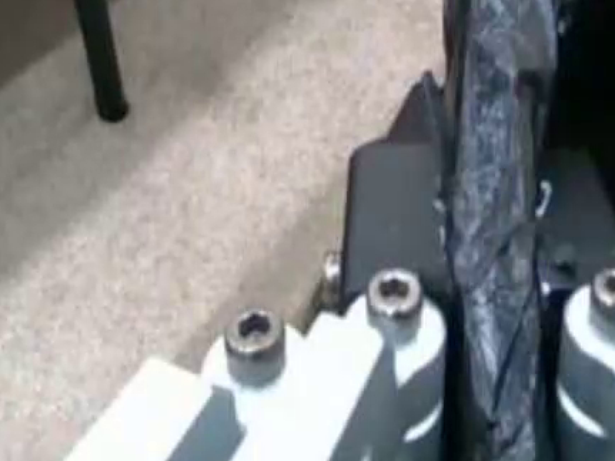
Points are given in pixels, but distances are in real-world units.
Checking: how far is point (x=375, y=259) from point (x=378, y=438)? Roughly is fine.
Measured in 3D, the distance from point (x=375, y=259) to point (x=378, y=438) is 2 centimeters.
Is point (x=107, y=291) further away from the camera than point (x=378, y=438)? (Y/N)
Y.
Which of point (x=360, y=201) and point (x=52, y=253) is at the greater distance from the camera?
Ranking point (x=360, y=201) and point (x=52, y=253) by depth, the farther comes out as point (x=52, y=253).
